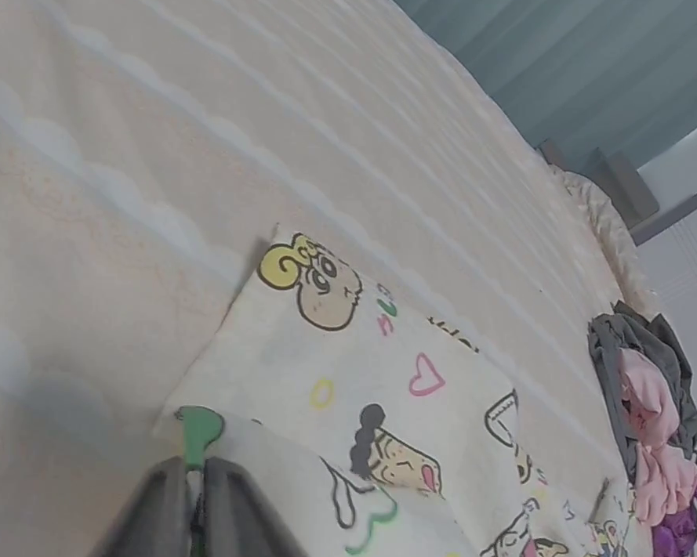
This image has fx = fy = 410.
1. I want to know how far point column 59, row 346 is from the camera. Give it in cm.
Point column 59, row 346 sits about 9.3 centimeters away.
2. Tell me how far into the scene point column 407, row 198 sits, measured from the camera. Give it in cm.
31.0 centimeters from the camera.
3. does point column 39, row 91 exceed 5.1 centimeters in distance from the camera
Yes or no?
Yes.
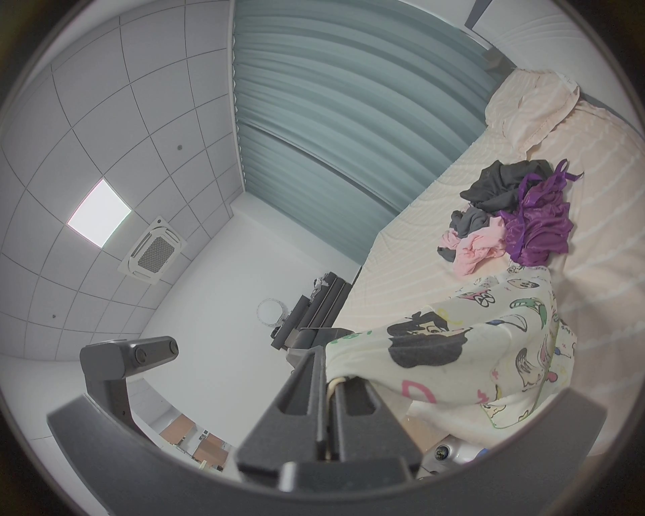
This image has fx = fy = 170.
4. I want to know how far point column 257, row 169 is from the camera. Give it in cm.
Point column 257, row 169 sits about 264.0 centimeters away.
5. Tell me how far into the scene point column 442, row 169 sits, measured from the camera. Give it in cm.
126.8 centimeters from the camera.
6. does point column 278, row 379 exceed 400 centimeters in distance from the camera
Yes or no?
No.
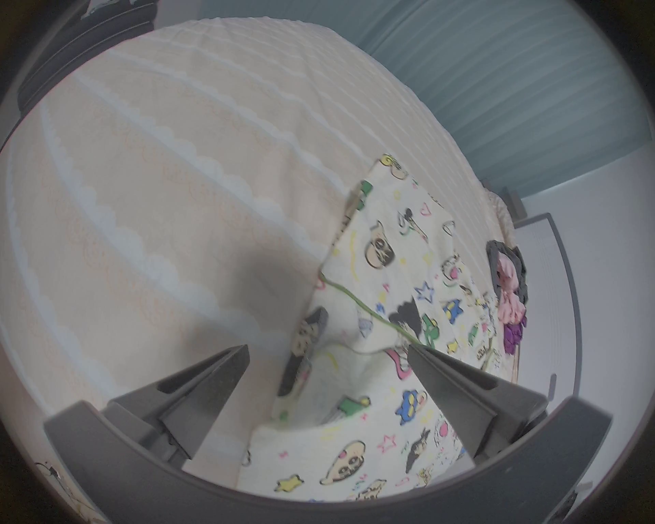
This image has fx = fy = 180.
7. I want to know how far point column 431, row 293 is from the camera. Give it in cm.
Point column 431, row 293 sits about 19.5 centimeters away.
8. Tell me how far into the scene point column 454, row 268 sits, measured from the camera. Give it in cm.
21.9 centimeters from the camera.
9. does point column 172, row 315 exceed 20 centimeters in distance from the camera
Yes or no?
No.
